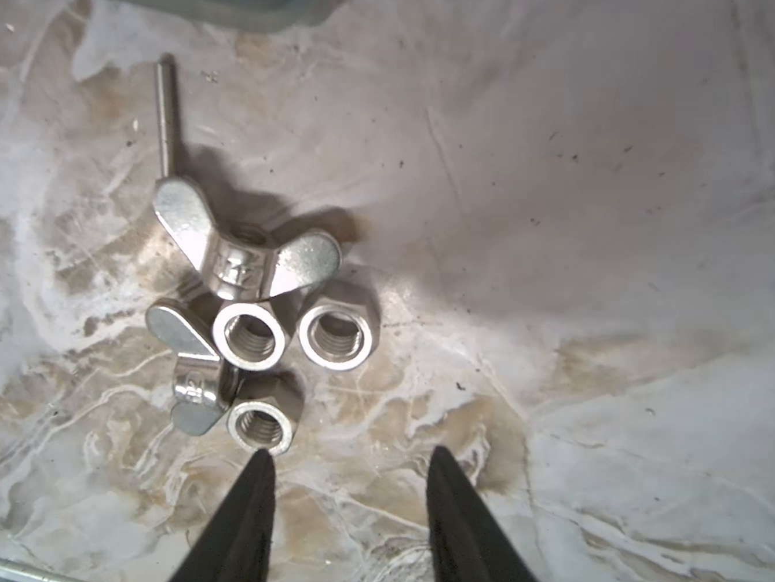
For the fingers to point straight at the hex nut at pixel (x=339, y=323), how much horizontal and vertical travel is needed? A rough figure will do. Don't use digits. three millimetres to the left, then seven millimetres up
What forward distance along the approach axis separates the fingertips from the hex nut at pixel (x=339, y=323)? A rough figure will do. Don't use digits. forty-six millimetres
